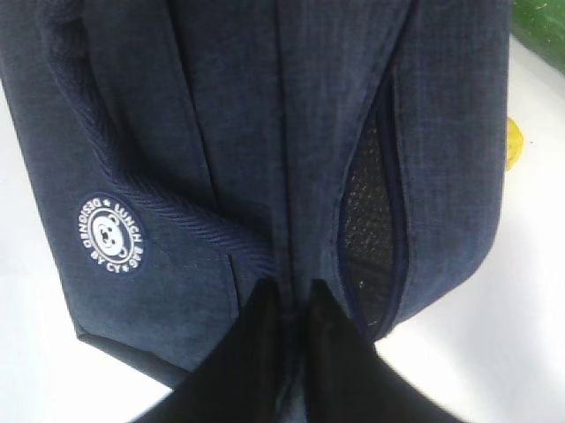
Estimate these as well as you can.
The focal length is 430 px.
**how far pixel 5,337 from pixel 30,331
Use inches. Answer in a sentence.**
My estimate is 0.7 inches.

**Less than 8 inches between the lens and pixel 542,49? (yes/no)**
no

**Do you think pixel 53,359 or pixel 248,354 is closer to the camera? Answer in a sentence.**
It's pixel 248,354.

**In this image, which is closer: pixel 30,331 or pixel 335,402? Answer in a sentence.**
Pixel 335,402 is closer.

